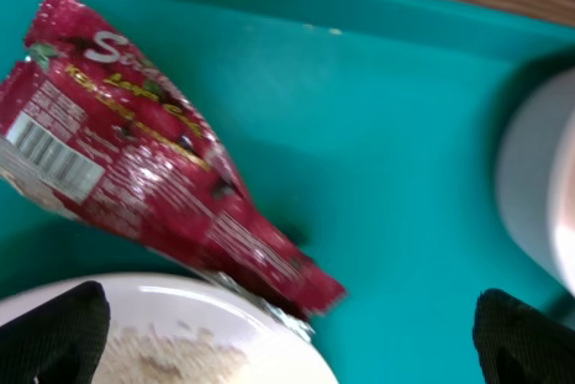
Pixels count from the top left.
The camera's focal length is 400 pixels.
* **the tray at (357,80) lateral side relative to the gripper:** Right.
* **required TCP move to reach the red shiny wrapper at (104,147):** 2.3 in to the left, 0.8 in up, 1.8 in forward.
* **the tray offset from fingertips along pointing direction:** 3.8 in.
* **Fingers up or down in cam image for the tray:** Up.
